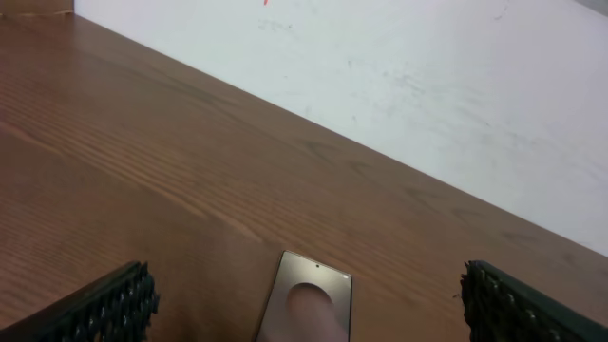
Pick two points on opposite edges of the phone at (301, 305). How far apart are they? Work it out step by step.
Actual span ≈ 7.5 cm
Endpoints: (269, 295), (349, 321)
Span in the image = √((349 - 269)² + (321 - 295)²) = 84 px
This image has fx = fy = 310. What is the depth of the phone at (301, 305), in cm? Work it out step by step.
Distance from the camera = focal length · actual span / span in the image = 310 · 7.5 / 84 = 27.7 cm
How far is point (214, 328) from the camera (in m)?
0.232
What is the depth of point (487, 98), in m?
0.541
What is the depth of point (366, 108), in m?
0.579
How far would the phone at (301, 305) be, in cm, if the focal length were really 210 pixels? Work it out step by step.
Distance from the camera = focal length · actual span / span in the image = 210 · 7.5 / 84 = 18.8 cm
